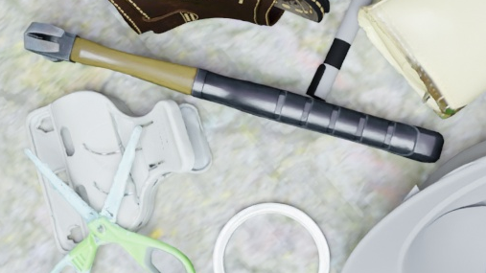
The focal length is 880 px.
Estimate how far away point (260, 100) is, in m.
0.67
